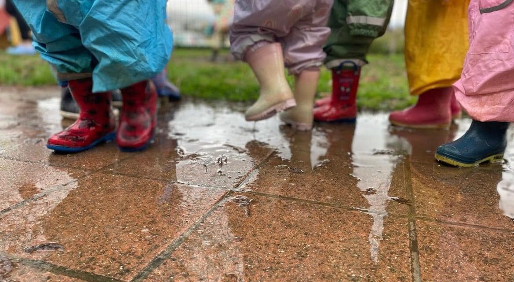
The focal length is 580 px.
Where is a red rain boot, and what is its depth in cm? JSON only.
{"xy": [87, 121], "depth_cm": 130.8}
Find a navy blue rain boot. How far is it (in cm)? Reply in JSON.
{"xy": [476, 145], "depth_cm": 119.6}
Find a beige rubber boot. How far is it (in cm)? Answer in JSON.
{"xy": [269, 83], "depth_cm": 134.1}
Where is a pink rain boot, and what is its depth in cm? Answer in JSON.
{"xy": [426, 111], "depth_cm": 153.0}
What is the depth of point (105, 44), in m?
1.145
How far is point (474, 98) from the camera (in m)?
1.149
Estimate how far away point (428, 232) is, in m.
0.923
